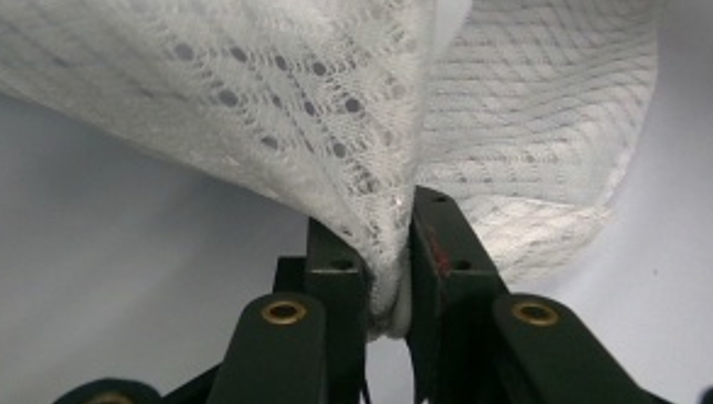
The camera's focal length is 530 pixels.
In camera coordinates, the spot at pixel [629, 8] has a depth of 172mm.
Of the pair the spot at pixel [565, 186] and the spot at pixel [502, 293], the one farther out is the spot at pixel [565, 186].
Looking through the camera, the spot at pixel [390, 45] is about 83mm away.
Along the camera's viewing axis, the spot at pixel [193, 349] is 131mm out.
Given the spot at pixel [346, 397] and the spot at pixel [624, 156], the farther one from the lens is the spot at pixel [624, 156].
